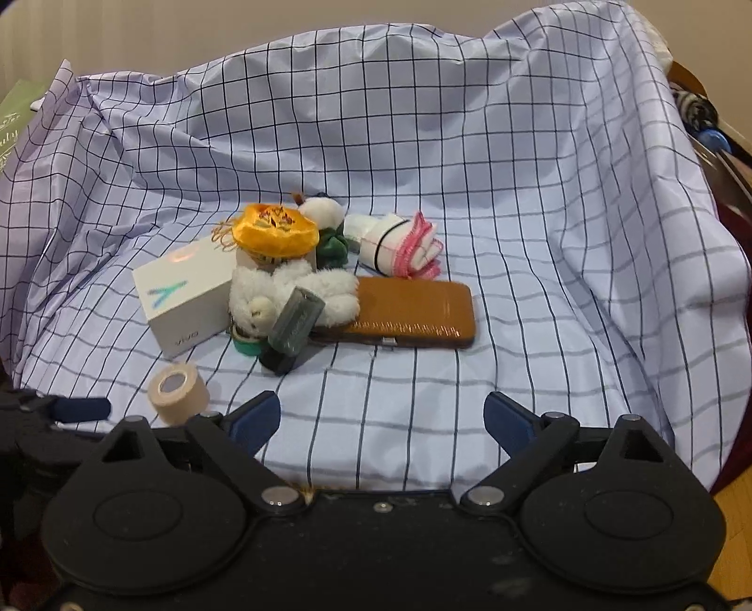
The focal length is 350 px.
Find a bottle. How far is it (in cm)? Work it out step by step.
Position in the image: (285, 342)
Edges: (274, 322), (307, 340)
Apparent size = √((307 − 274)² + (340 − 322)²) = 38 px
True size ≈ 2.9 cm
Distance = focal length × true size / apparent size = 350 × 2.9 / 38 = 26.7 cm
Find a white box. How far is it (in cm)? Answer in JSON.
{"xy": [184, 287], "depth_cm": 28.0}
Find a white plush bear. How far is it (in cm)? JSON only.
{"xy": [259, 293], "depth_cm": 27.5}
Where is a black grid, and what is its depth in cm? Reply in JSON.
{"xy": [539, 138], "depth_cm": 41.2}
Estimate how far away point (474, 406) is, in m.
0.255
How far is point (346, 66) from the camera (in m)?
0.395
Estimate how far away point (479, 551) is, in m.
0.043
